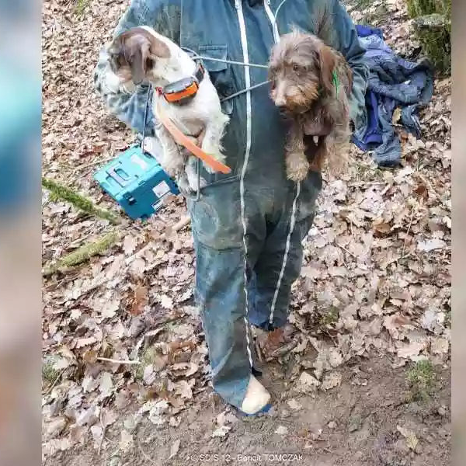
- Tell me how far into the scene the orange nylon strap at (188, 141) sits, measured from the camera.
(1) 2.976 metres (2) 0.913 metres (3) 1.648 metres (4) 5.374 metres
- 3
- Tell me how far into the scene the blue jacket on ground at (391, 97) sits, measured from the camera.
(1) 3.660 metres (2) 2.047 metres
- 1
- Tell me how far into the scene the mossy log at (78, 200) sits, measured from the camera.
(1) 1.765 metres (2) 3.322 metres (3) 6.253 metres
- 2
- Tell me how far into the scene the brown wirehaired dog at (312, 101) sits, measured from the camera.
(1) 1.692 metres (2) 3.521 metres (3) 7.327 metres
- 1
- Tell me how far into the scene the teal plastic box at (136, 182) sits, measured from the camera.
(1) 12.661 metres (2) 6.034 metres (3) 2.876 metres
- 3
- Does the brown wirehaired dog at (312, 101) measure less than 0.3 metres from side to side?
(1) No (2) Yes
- 2
